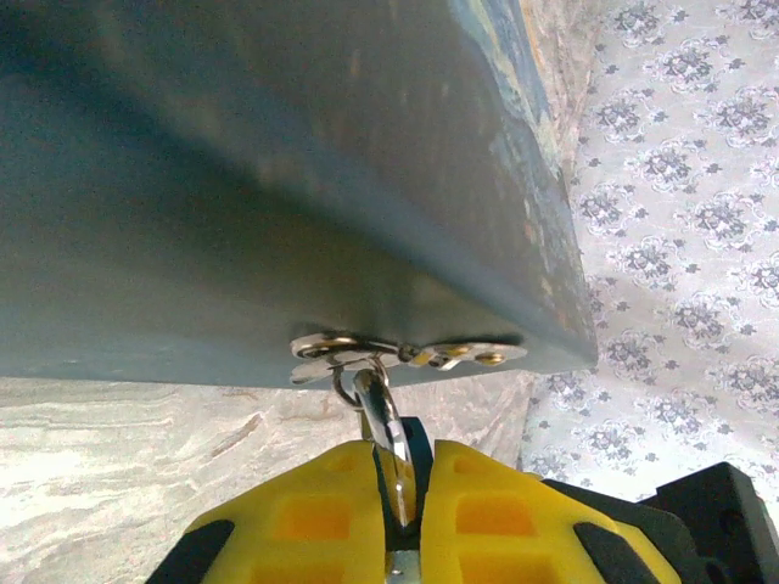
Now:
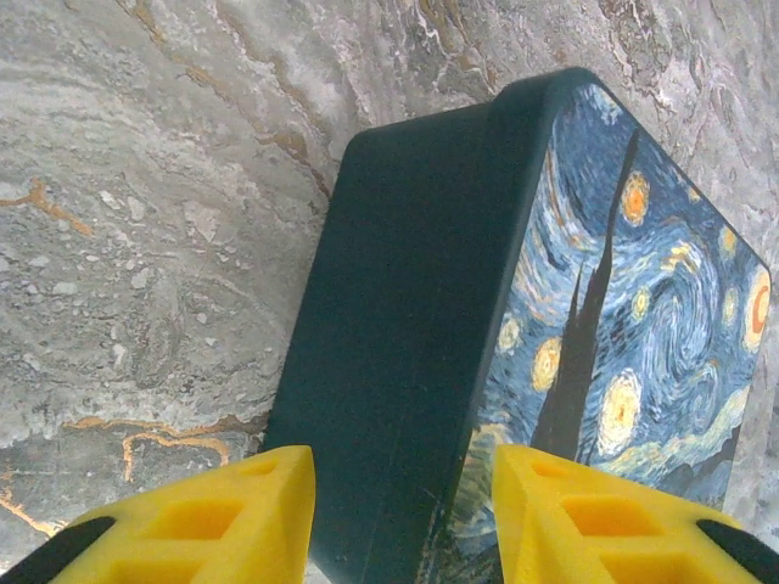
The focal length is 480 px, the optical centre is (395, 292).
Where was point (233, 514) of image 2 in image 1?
on the gripper
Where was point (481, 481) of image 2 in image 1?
moved
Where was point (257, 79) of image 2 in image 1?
out of view
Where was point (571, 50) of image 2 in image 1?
out of view
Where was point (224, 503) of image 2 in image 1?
on the gripper
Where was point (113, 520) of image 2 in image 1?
on the gripper
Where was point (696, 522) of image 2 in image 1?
on the gripper
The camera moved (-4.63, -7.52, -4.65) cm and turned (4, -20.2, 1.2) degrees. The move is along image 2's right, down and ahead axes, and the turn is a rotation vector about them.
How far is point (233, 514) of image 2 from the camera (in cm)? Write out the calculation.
Match in image 1: it moves with the camera, so can't triangulate
Depth ~ 6.8 cm
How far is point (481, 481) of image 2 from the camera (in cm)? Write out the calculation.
Match in image 1: it moved, so can't triangulate
Depth ~ 9.1 cm
